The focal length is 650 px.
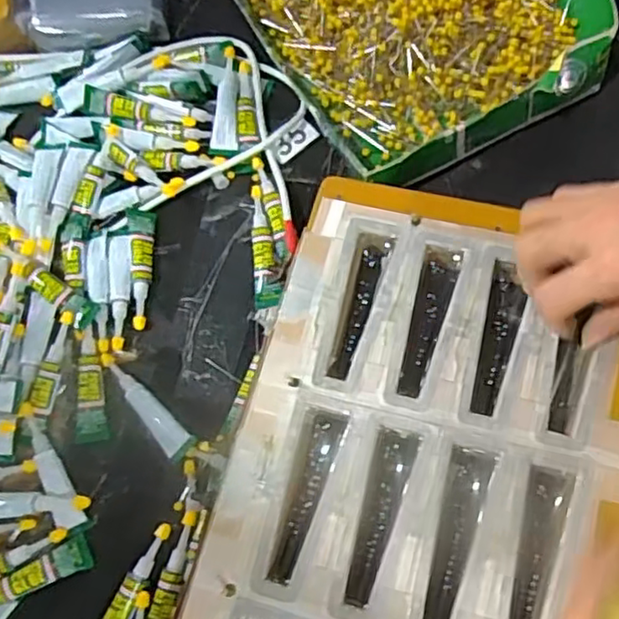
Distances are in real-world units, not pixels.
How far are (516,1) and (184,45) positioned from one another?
0.245 metres

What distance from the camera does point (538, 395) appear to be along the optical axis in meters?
0.345

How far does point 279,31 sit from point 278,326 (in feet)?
0.792

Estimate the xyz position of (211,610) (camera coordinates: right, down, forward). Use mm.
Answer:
(-49, 154, 336)

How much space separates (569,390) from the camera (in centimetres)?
34.3

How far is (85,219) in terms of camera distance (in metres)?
0.456

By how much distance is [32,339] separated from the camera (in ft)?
1.398

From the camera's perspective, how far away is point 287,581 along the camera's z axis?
1.104 ft

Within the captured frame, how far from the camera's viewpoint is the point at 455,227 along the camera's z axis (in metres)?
0.383

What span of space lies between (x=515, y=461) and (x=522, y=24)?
0.305 meters

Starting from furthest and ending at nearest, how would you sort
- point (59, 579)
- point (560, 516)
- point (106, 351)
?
1. point (106, 351)
2. point (59, 579)
3. point (560, 516)

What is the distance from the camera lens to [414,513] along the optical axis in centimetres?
33.7

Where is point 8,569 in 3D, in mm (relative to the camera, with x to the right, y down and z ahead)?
(-172, 150, 390)

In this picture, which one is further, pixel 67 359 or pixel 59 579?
pixel 67 359

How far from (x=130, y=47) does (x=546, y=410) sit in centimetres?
38.8

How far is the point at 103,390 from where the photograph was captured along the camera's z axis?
1.387 ft

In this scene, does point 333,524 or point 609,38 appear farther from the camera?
point 609,38

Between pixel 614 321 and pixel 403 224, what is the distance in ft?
0.438

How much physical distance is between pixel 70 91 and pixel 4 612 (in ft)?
1.145

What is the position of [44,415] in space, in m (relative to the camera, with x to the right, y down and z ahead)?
(-0.162, 0.066, 0.417)

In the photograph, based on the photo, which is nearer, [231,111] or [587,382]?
[587,382]

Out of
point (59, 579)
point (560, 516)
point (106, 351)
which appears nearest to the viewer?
point (560, 516)

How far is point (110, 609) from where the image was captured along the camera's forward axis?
1.226 ft
